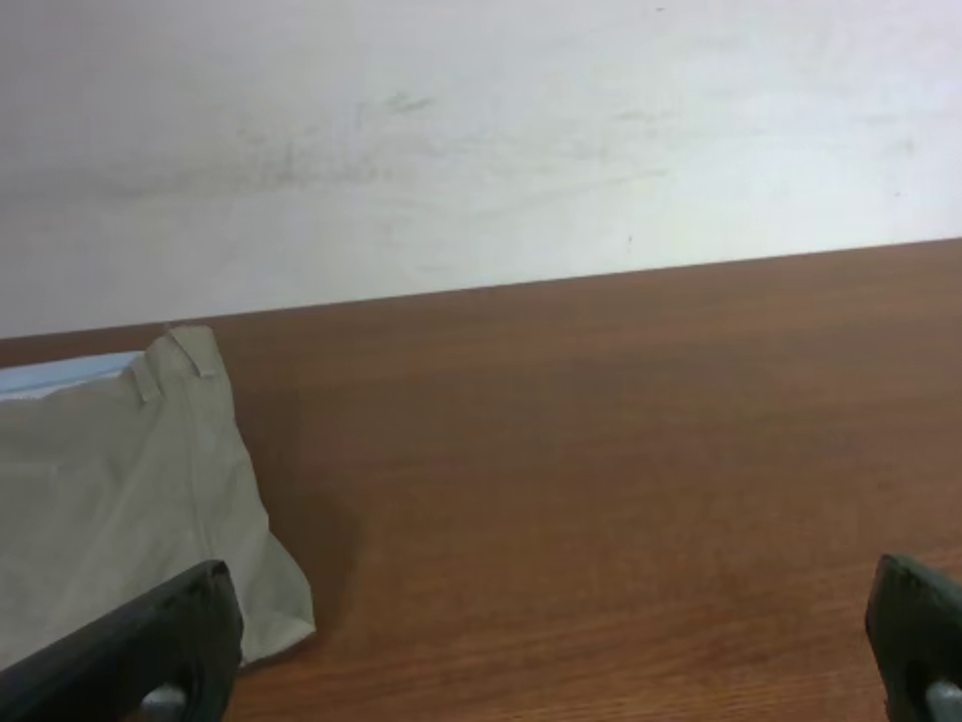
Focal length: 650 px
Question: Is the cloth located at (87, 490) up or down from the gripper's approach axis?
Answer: down

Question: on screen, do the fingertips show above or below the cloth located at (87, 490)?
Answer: below

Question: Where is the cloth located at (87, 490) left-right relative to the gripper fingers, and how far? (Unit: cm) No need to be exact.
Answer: left: 27 cm

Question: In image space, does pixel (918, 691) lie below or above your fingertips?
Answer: below

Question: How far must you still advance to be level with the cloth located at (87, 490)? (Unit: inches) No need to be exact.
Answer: ~9 in

